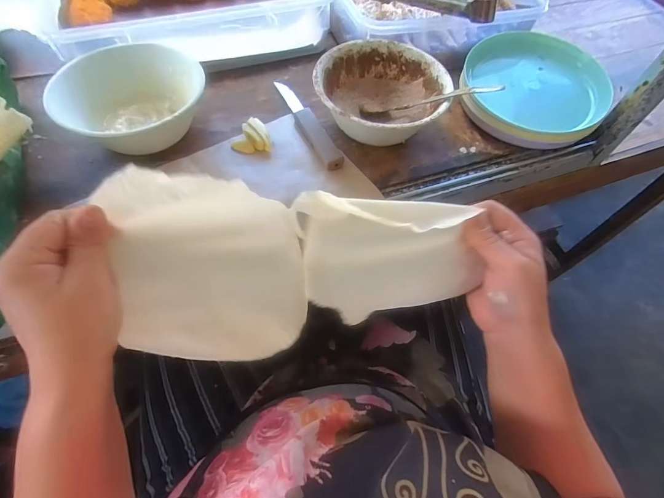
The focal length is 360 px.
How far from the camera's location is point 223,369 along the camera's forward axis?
1.618 feet

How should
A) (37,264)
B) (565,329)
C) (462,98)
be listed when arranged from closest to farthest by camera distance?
(37,264) < (462,98) < (565,329)

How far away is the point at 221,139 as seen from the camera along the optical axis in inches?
16.97

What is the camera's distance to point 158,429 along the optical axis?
460mm

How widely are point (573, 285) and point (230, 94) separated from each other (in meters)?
1.334

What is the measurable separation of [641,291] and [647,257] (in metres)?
0.150

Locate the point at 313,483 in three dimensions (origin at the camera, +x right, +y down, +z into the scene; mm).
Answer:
(-13, 163, 252)

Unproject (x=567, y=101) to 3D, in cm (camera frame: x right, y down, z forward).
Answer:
(30.5, -19.1, 46.8)

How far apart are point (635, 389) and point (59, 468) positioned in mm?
1399

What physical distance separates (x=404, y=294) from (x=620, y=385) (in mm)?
1252

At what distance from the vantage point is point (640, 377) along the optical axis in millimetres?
1121

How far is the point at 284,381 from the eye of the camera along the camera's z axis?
0.475 m

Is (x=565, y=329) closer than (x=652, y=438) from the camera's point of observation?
No

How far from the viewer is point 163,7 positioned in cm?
57.8

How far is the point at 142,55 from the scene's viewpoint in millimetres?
414

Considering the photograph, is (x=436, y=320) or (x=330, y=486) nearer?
(x=330, y=486)

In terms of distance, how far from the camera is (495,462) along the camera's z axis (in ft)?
0.810

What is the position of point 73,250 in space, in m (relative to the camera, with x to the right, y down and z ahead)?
(-0.167, 0.001, 0.234)

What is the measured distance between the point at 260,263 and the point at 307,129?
22.2 cm

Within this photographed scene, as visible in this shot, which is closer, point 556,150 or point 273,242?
point 273,242

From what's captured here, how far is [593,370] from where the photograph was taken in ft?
3.833

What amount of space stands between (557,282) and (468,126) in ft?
3.642

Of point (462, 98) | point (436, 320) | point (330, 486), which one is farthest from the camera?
point (436, 320)
